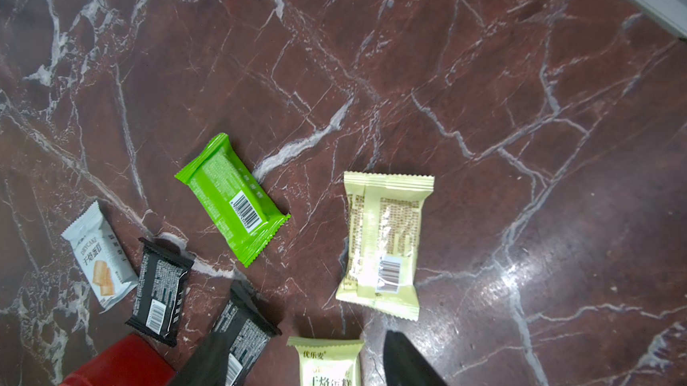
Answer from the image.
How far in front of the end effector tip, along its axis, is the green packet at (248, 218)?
10.7 centimetres.
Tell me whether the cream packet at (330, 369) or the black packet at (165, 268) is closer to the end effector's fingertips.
The cream packet.
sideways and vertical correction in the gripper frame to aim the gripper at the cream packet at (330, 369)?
Right 1.8 centimetres, down 10.3 centimetres.
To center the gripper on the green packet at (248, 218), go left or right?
Left.
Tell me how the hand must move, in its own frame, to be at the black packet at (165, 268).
Left 11.9 centimetres, down 6.8 centimetres, forward 11.4 centimetres.
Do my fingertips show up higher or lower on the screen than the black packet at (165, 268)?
Lower.
